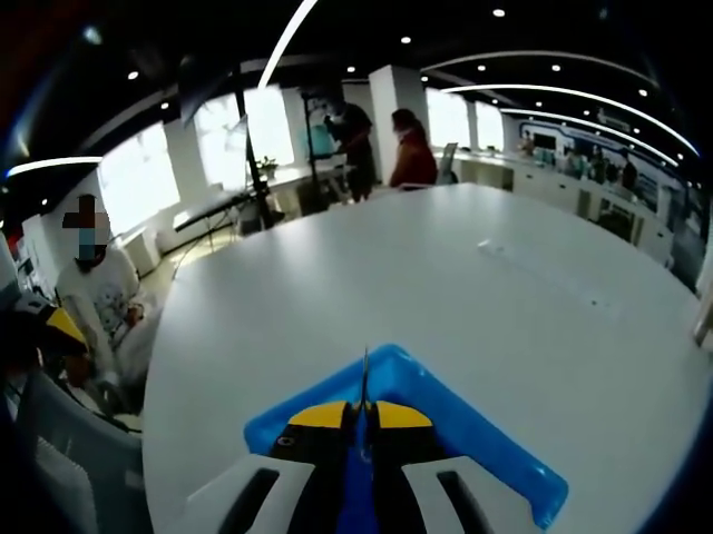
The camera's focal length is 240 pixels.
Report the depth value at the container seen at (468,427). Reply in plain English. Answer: In camera coordinates, the container seen at (468,427) has a depth of 4.6 inches.
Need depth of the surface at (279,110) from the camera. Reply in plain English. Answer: The picture puts the surface at (279,110) at a depth of 122.6 inches.
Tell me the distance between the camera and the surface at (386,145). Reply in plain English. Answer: The z-distance from the camera to the surface at (386,145) is 137.4 inches.
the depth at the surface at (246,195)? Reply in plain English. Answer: The surface at (246,195) sits 23.6 inches from the camera.
